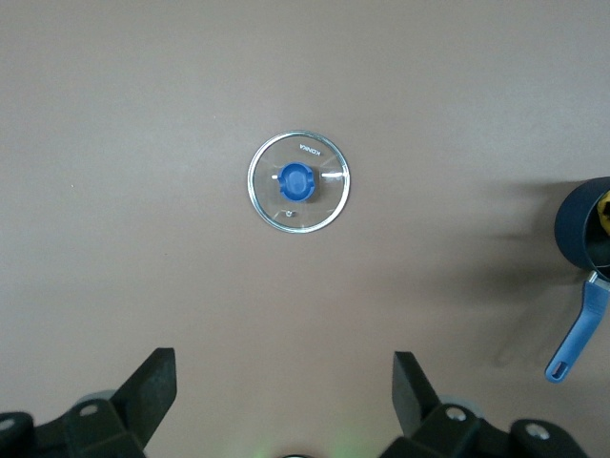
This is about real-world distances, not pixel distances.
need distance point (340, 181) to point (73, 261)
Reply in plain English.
My estimate is 51.3 centimetres.
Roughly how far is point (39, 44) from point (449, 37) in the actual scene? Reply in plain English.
I'd say 68.8 centimetres.
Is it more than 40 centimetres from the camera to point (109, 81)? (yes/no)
Yes.
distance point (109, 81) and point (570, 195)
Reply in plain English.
The distance is about 79.7 centimetres.
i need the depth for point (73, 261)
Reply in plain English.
Close to 68.0 centimetres.
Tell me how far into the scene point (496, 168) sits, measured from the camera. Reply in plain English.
About 61.1 centimetres.
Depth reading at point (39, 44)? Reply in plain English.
Close to 62.8 centimetres.
